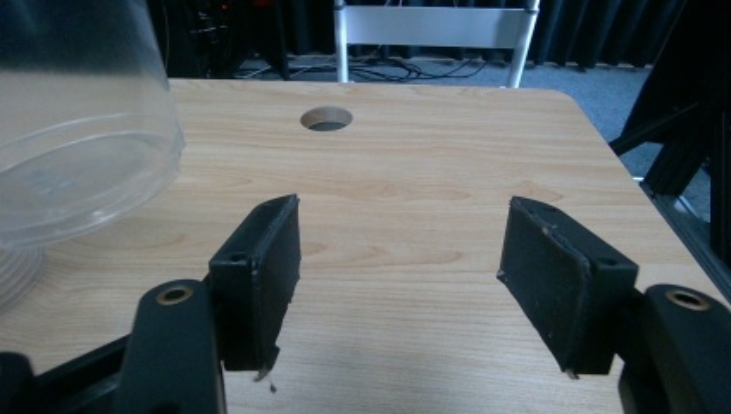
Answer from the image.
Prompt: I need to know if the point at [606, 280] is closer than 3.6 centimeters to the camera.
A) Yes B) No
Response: B)

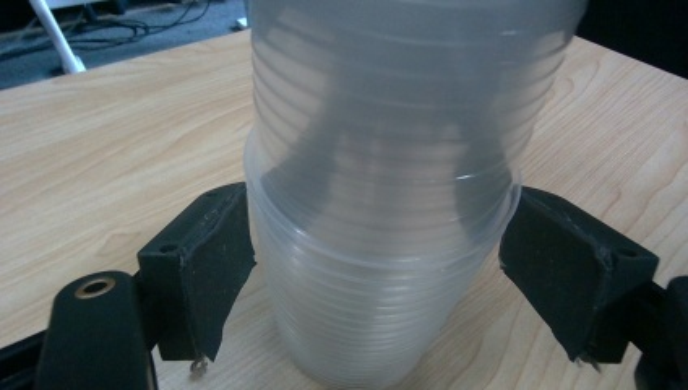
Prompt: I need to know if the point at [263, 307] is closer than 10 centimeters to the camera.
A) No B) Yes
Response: A)

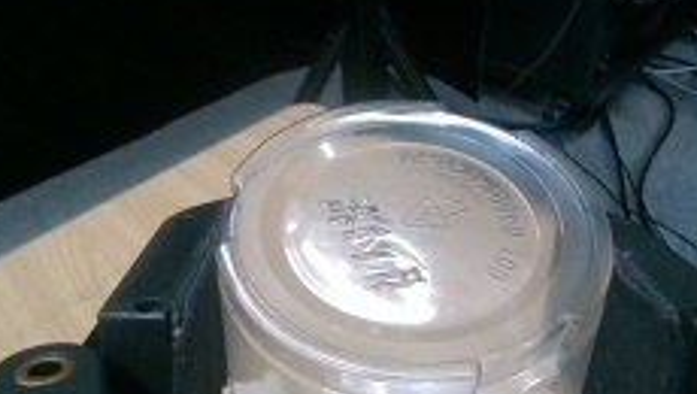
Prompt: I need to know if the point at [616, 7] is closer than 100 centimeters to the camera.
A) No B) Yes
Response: A)

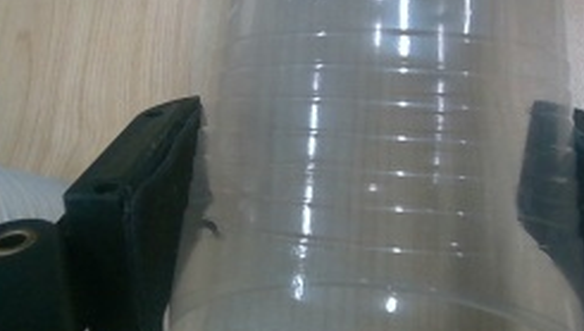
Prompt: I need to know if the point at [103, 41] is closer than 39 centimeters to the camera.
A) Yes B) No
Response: A)

